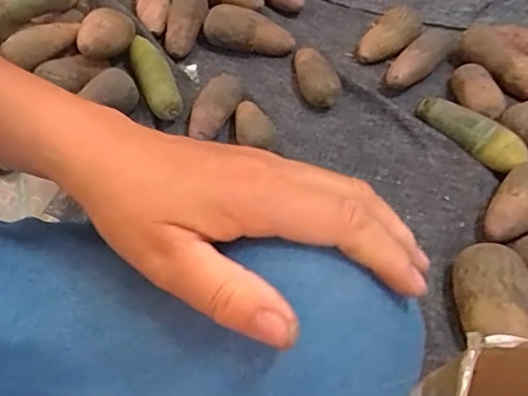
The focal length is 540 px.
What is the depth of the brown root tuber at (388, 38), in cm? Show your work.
Edge pixels: (359, 61), (417, 11)
Actual size ≈ 14.2 cm
Apparent size = sqrt((417 - 359)^2 + (61 - 11)^2) = 77 px
Distance from the camera = focal length * actual size / apparent size = 540 * 14.2 / 77 = 99.6 cm
